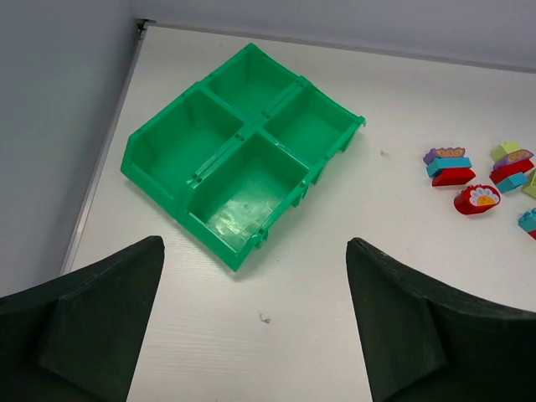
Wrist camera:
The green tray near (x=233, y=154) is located 337 mm from the end effector's fingertips.
